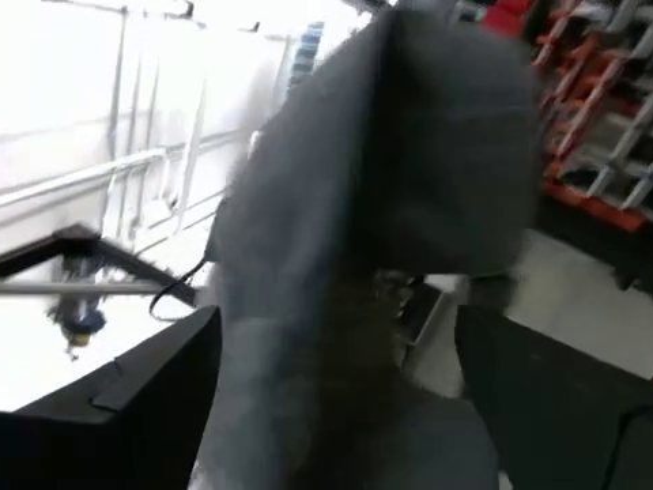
Operator: What's the camera's distance to the spot at 216,162 (metres)?
Robot: 4.24
Operator: What's the camera's distance to the spot at 97,319 (metres)?
Robot: 3.16
Operator: What's the camera's distance to the spot at 105,66 (metres)?
Robot: 2.73
Operator: What's the camera's distance to the spot at 148,215 (metres)?
Robot: 3.64
